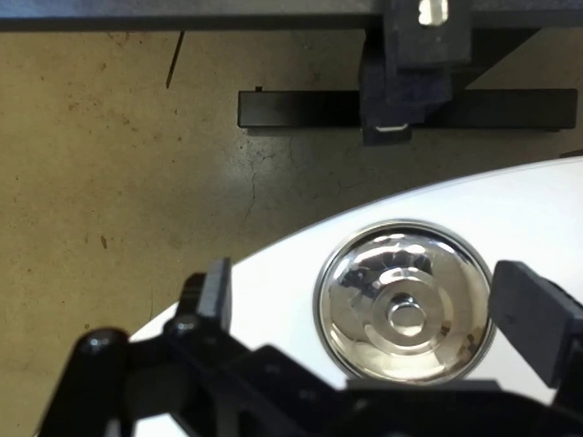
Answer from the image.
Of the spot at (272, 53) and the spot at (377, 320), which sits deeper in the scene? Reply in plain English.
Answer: Seen from the camera, of the spot at (272, 53) and the spot at (377, 320) the further one is the spot at (272, 53).
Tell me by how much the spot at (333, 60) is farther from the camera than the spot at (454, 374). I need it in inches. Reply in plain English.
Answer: The camera's distance to the spot at (333, 60) is greater than its distance to the spot at (454, 374) by 29 in.
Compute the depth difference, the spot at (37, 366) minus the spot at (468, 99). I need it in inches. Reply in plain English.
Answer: The distance from the camera to the spot at (37, 366) exceeds that to the spot at (468, 99) by 8 in.
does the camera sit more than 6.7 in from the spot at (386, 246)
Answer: Yes.
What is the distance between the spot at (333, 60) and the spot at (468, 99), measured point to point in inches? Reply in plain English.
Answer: Measured in 3D, the distance from the spot at (333, 60) to the spot at (468, 99) is 11 in.
